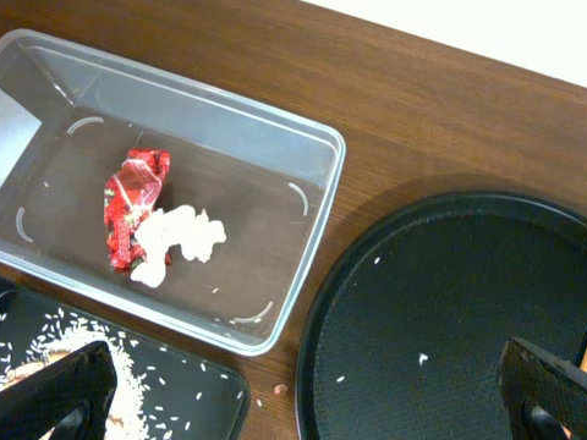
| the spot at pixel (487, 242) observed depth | 38.8 cm |
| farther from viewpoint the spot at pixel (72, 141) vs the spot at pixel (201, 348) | The spot at pixel (72, 141) |
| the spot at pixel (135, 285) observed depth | 38.2 cm |
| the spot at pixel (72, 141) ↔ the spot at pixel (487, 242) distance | 44.5 cm |
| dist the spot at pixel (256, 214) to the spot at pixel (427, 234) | 17.3 cm |
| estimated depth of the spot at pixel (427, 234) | 39.2 cm |
